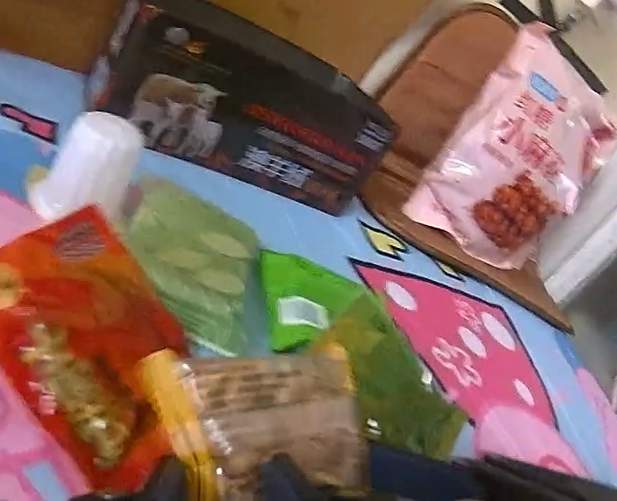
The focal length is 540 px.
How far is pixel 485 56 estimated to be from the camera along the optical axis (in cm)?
49.6

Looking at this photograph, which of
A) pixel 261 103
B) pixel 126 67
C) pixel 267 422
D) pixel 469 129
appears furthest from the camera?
pixel 469 129

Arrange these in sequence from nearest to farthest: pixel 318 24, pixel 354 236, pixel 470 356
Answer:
pixel 470 356
pixel 354 236
pixel 318 24

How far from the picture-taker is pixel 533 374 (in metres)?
0.417

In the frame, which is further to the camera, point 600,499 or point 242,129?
point 242,129

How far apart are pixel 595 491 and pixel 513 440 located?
4.37 inches

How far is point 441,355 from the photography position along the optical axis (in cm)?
32.8

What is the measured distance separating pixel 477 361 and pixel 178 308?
0.800ft

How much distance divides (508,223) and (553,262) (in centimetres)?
28.7

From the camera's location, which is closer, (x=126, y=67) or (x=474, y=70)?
(x=126, y=67)

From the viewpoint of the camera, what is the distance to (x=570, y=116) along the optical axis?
1.563 feet

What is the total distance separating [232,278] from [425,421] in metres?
0.107

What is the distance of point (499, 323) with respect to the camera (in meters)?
0.445

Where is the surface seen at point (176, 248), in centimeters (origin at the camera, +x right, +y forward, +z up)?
(-5.2, 21.1, 0.1)

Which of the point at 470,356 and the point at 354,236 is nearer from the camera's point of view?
the point at 470,356

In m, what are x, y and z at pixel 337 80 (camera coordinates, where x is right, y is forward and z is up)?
(0.028, 0.456, 0.150)

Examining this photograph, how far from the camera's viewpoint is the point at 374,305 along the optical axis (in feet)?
0.855

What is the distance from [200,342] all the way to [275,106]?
0.625 feet

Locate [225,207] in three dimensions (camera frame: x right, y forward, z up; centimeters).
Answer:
(-4.7, 30.8, 2.5)

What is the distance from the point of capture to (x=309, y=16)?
0.436 m

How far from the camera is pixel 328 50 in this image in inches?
18.35

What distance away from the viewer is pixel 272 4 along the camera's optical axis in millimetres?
417

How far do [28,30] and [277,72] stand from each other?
0.649 ft
